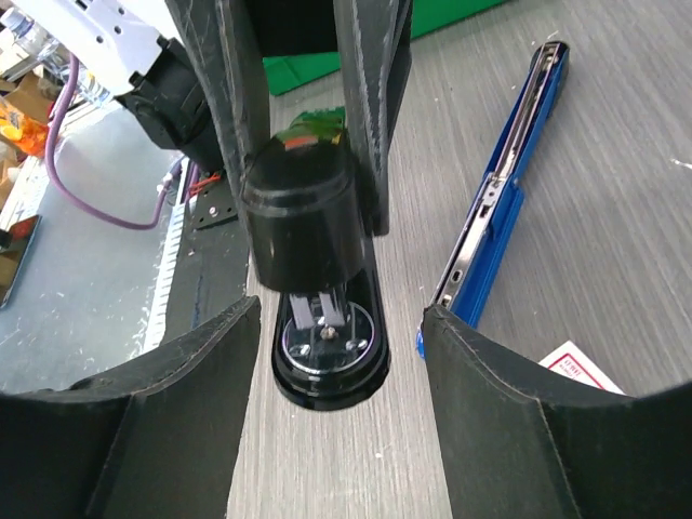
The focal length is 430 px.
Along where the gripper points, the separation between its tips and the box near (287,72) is 16.5 inches.
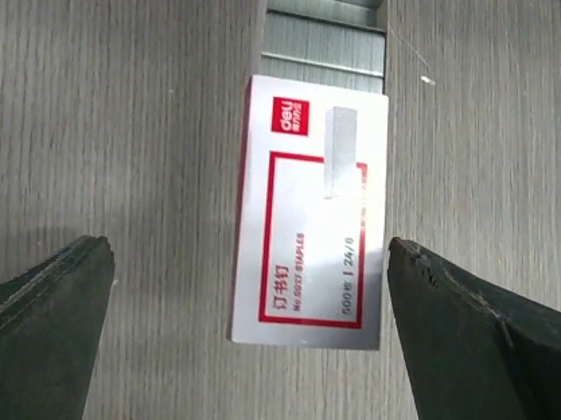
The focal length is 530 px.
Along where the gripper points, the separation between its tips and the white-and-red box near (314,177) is 0.3 inches.
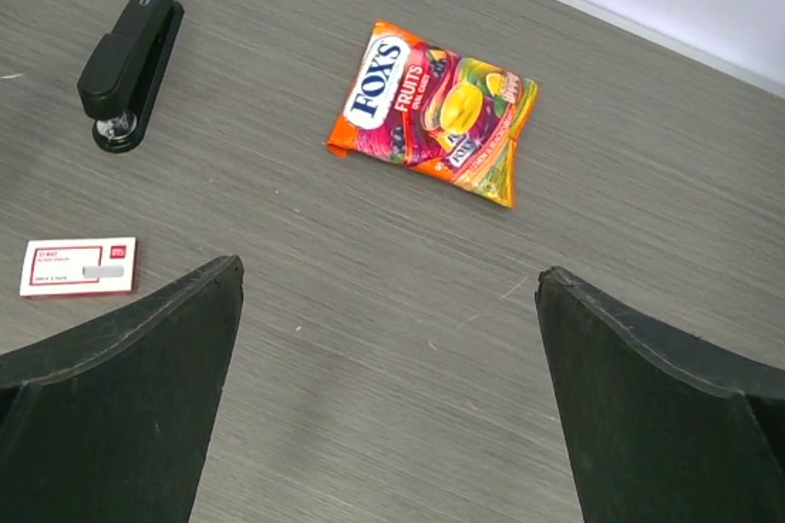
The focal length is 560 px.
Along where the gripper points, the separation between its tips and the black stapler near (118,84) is 9.1 inches.
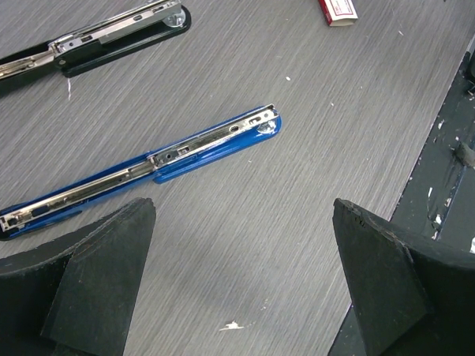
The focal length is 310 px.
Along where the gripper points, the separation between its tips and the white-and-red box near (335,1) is 13.1 inches.
